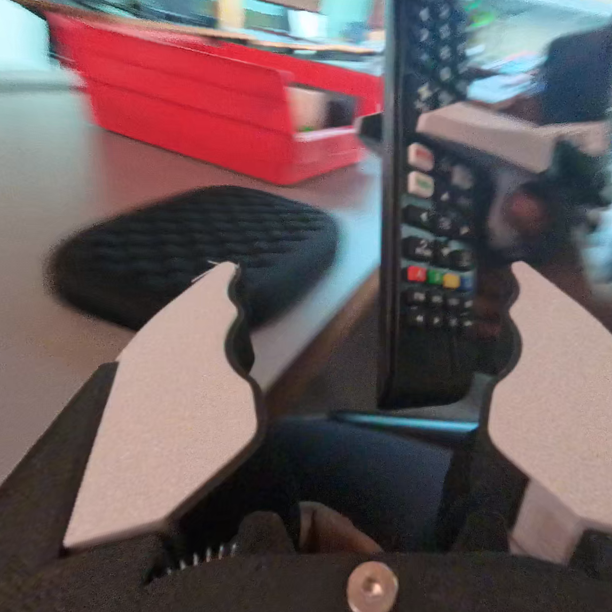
farther from camera (the spot at pixel (423, 268) vs the spot at pixel (527, 199)): spot at pixel (527, 199)
farther from lens, the spot at pixel (465, 238) or the spot at pixel (279, 380): spot at pixel (279, 380)
less depth (the spot at pixel (441, 476) vs the spot at pixel (289, 487)): spot at pixel (289, 487)
lens-to-spot at pixel (317, 480) distance (cm): 18.6
